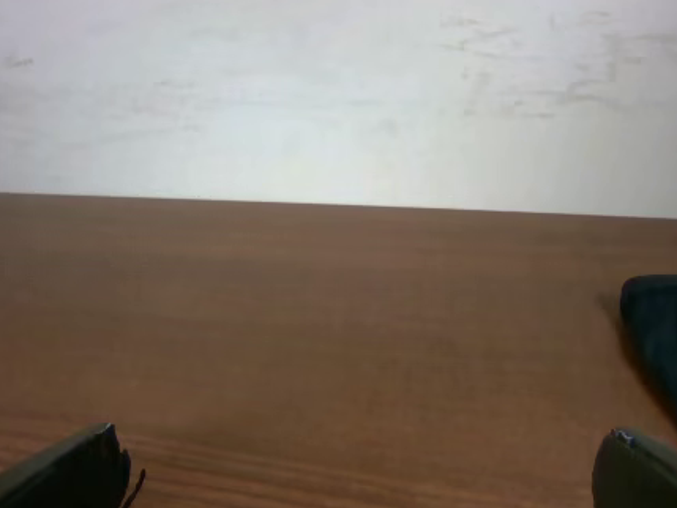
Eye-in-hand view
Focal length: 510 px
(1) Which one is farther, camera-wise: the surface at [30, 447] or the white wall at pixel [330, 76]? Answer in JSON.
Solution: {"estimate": "white wall at pixel [330, 76]"}
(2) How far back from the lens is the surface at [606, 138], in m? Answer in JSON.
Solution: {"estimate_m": 0.549}
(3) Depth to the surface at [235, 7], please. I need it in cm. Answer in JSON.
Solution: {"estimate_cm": 56.6}
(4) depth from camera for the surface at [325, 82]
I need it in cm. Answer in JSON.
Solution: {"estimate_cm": 58.4}
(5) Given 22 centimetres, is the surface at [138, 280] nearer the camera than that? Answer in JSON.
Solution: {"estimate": false}
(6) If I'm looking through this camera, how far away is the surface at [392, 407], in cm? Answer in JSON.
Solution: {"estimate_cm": 33.6}
